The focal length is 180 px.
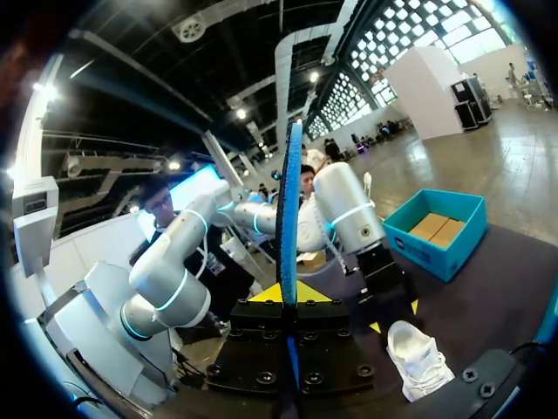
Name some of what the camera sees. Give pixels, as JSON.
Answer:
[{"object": "thin blue-lit strip", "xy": [288, 201]}]

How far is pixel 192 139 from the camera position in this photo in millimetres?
6001

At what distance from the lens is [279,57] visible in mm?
4088

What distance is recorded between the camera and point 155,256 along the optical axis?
11.73 inches

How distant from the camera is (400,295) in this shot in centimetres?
30.6

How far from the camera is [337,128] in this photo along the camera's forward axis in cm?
742.0

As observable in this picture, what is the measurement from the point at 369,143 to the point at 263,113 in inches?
191.16

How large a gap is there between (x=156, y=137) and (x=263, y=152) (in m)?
4.586

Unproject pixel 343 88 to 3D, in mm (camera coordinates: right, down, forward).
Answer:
(2292, -5587, 6527)

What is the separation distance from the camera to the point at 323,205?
1.278ft

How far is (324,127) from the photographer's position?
7.672 meters

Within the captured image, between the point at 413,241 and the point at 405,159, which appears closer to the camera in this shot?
the point at 413,241

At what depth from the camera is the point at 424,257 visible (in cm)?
48.5

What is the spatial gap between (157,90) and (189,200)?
14.262 feet

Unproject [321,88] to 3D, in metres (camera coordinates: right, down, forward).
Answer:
(1.387, -5.851, 7.009)

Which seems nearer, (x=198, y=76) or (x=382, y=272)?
(x=382, y=272)

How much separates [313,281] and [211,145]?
697.4 centimetres

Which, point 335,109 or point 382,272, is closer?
point 382,272
